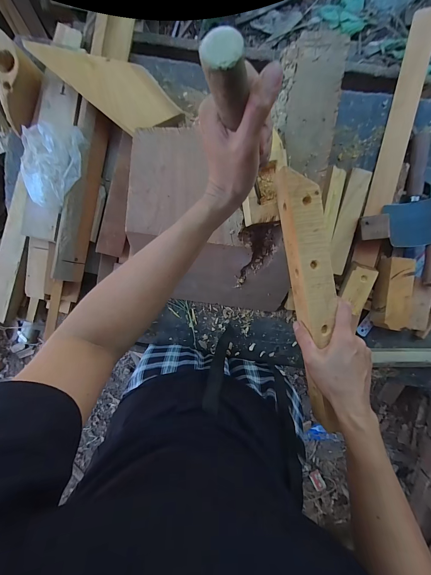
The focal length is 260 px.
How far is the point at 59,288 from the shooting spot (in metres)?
0.549

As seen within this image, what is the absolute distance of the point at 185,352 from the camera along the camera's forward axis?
0.572 m

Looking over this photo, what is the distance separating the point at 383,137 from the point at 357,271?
0.974 ft

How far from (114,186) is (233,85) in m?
0.410

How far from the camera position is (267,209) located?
395 mm

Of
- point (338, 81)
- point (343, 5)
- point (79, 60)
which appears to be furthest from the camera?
point (343, 5)

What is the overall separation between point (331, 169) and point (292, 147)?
0.147 meters

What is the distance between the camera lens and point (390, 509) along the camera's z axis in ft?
0.881

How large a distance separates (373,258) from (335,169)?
212mm

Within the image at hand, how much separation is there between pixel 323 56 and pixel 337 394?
19.34 inches

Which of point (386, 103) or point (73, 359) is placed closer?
point (73, 359)

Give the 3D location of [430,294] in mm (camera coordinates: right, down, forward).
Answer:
(455, 14, 546)

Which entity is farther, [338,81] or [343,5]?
[343,5]

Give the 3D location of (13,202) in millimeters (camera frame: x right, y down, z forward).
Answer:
(-442, -185, 565)

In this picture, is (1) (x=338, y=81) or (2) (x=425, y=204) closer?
(1) (x=338, y=81)

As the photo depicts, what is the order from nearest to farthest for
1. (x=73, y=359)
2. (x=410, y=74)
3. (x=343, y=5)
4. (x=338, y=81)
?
(x=73, y=359) < (x=338, y=81) < (x=410, y=74) < (x=343, y=5)

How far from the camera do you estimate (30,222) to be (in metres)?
0.528

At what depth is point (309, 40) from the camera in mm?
393

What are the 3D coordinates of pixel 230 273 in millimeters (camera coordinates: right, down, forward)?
(30, -28, 518)

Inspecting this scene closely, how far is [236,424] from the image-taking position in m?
0.324

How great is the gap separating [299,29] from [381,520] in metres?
1.450

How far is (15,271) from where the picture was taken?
57.7cm

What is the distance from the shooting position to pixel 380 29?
100.2 cm
